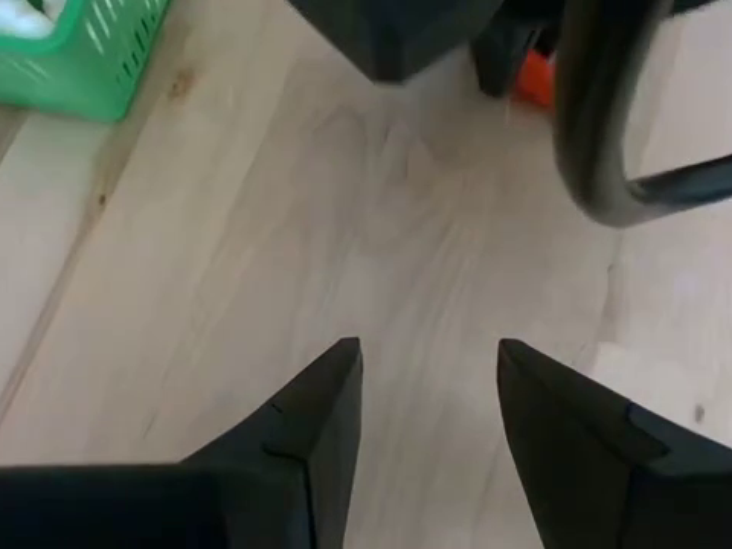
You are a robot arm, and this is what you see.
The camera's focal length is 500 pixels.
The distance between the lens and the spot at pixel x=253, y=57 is 0.207 meters.
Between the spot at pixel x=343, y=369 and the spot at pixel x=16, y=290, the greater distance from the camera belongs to the spot at pixel x=16, y=290.
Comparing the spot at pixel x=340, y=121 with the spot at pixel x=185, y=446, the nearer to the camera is the spot at pixel x=185, y=446.
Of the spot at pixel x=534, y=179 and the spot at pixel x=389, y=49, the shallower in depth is the spot at pixel x=389, y=49.
